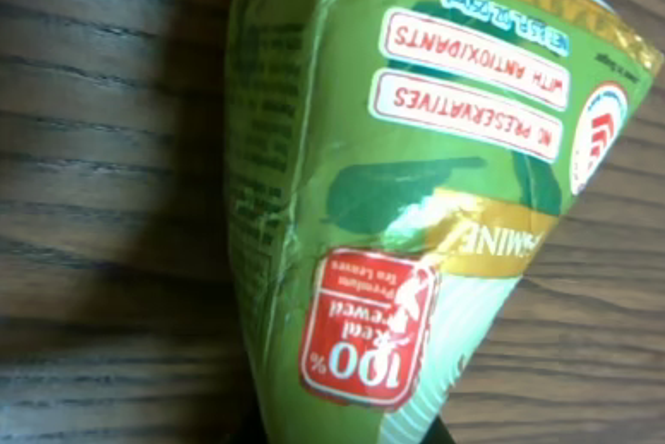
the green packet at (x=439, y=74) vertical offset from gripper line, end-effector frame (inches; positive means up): 2
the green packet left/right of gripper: right
